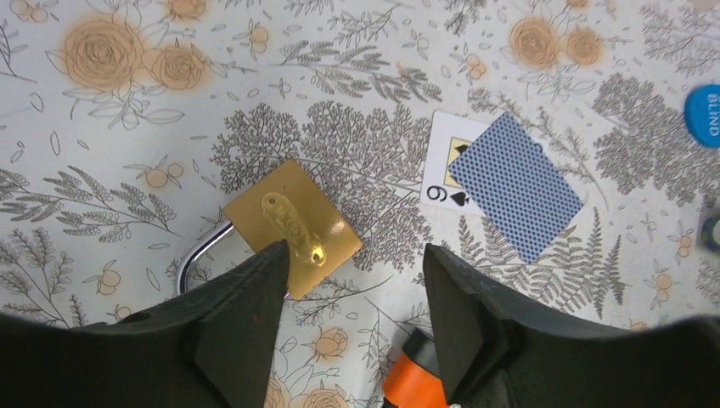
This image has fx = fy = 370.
distance camera to the point at (x=507, y=345): 68 millimeters
the point at (x=164, y=232) camera range: 205 millimeters
straight-line distance the point at (x=580, y=112) to the point at (x=107, y=48): 311 millimeters
dist the point at (x=74, y=301) to the point at (x=88, y=248): 29 millimeters
nearest to cam (the point at (x=88, y=248)|the point at (x=580, y=112)): the point at (x=88, y=248)
the point at (x=74, y=301) distance from lens: 195 millimeters
